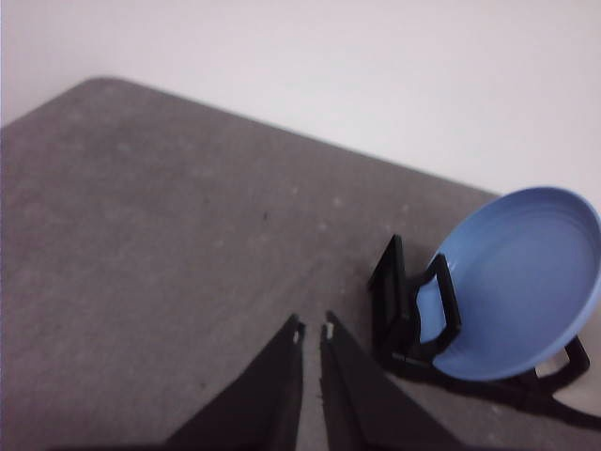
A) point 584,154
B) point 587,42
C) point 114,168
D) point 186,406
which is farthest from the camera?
point 584,154

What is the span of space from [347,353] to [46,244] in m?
0.412

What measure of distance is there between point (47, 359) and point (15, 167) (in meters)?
0.270

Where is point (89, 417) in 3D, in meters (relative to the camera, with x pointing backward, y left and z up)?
(-0.304, 0.158, -0.137)

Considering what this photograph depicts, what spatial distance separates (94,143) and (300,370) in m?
0.568

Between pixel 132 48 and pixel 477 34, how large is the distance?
0.558 meters

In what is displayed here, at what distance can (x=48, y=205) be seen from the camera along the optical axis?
456mm

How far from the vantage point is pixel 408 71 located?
0.694 meters

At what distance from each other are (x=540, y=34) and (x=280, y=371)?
28.56 inches

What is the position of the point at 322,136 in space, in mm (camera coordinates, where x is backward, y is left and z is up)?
(-774, -18, 160)

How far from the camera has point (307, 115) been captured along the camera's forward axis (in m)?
0.755

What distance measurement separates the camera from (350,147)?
779mm

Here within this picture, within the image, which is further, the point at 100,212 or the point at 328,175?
the point at 328,175

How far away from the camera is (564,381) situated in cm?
39.8

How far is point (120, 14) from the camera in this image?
695 mm

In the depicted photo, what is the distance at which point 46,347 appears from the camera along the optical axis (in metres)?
0.335

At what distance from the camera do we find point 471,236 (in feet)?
1.560

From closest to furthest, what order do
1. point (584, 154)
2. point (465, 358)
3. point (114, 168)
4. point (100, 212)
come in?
point (465, 358)
point (100, 212)
point (114, 168)
point (584, 154)

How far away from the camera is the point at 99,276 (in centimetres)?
40.2

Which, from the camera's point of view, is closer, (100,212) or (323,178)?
(100,212)

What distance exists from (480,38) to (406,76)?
4.71 inches

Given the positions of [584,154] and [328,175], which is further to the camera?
[584,154]

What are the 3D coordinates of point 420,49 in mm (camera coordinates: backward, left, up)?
(-673, -169, 276)
